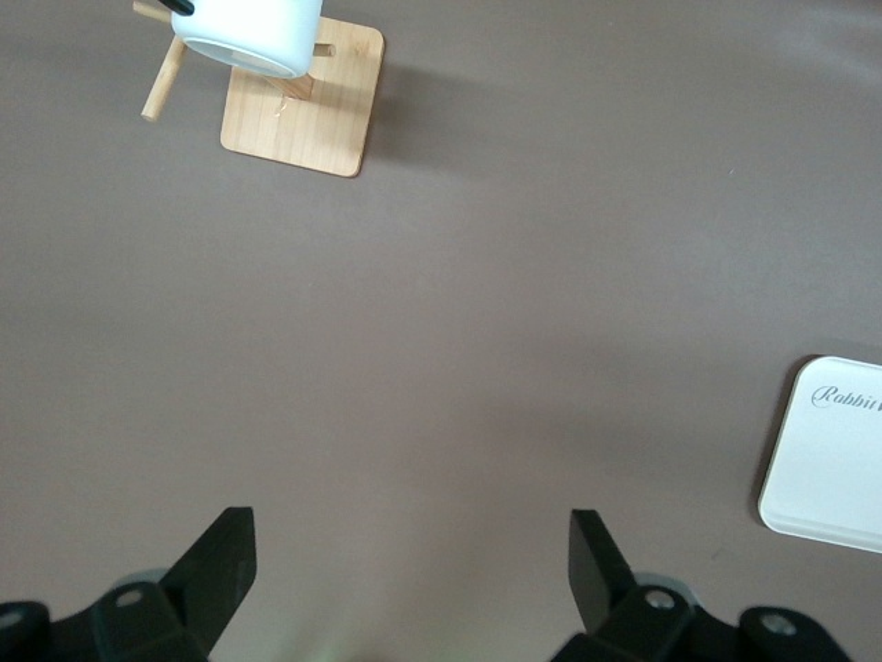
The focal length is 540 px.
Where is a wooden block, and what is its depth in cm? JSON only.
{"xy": [317, 134], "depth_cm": 60.1}
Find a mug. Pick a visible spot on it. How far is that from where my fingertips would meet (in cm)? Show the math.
Where the fingertips would meet: pixel (411, 539), depth: about 16.4 cm
Mug: pixel (265, 37), depth: about 32.5 cm
Forward = object depth - fingertip depth = 32.5 - 16.4 = 16.1 cm
Right of the fingertips: about -10.0 cm
Down from the fingertips: about -24.6 cm
Total distance = sqrt(forward^2 + right^2 + down^2) = sqrt(16.1^2 + (-10.0)^2 + (-24.6)^2) = 31.1 cm
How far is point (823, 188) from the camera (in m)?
0.591
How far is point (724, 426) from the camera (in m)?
0.635
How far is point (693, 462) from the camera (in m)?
0.643
